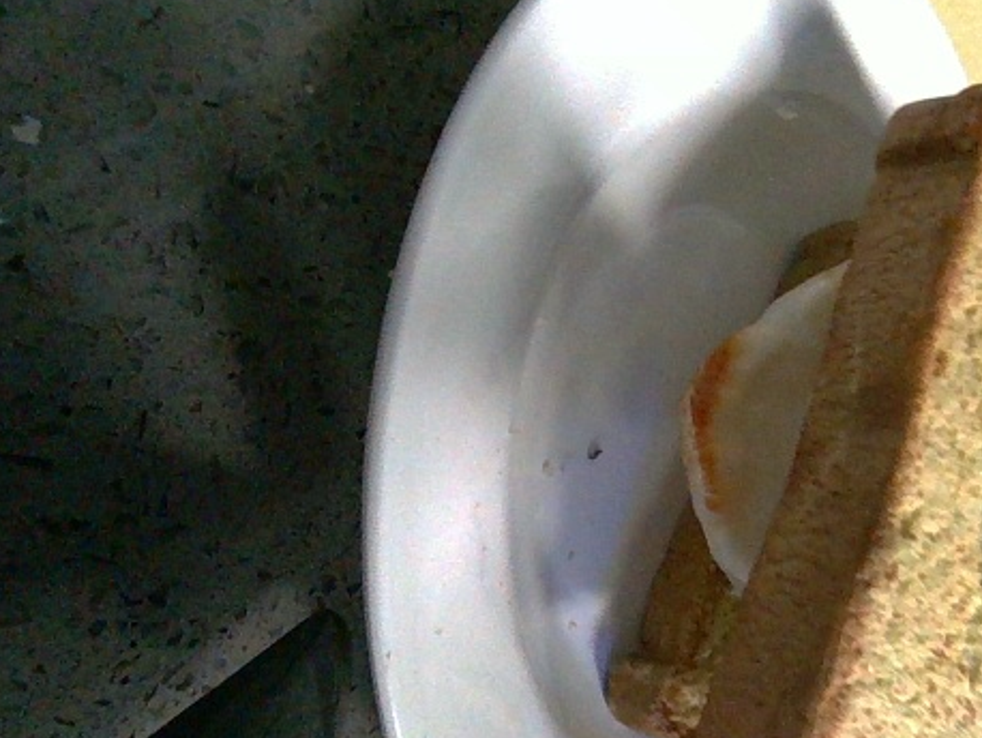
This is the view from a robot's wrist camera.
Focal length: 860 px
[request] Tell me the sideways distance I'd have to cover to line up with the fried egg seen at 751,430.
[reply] right by 0.015 metres
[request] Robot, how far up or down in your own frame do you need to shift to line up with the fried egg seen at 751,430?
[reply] up by 0.003 metres
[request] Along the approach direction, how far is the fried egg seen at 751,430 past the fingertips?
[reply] 0.048 metres
